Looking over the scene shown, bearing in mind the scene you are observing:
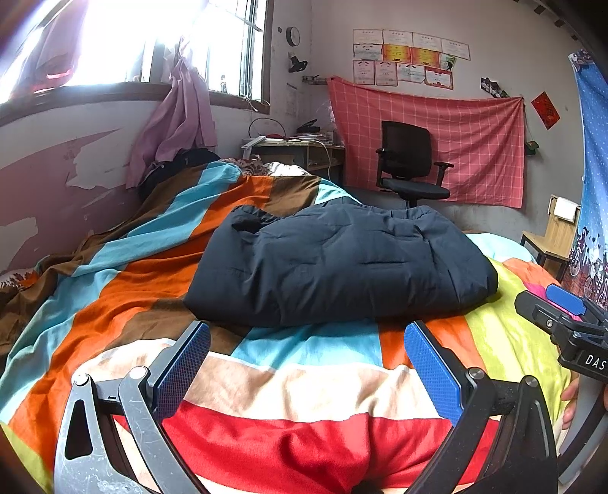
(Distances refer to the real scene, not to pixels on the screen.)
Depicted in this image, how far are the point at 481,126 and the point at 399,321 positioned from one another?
2.161 meters

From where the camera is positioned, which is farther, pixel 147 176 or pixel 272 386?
pixel 147 176

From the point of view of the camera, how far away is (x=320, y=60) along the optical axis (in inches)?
65.55

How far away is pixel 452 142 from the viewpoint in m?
1.566

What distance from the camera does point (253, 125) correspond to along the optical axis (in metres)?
1.210

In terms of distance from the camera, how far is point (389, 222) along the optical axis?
411 millimetres

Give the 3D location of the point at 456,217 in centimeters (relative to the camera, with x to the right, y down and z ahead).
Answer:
(141.2, -36.5, 183.4)

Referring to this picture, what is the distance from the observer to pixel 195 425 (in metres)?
0.151

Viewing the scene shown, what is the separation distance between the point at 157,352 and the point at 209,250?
17.6 cm

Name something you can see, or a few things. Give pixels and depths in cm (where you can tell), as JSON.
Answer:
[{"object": "dark navy padded jacket", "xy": [342, 266], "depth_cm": 31.4}, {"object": "peeling wall", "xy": [57, 182]}]

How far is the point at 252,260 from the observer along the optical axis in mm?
328

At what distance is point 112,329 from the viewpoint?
233 millimetres

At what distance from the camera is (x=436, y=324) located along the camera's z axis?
0.323 metres

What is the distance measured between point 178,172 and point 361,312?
77.2cm

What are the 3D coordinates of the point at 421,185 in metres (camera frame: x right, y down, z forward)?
(0.873, -0.535, 1.551)

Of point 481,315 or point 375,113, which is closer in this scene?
point 481,315

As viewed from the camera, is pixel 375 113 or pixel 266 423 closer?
pixel 266 423

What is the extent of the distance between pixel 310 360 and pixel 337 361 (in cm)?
3.4
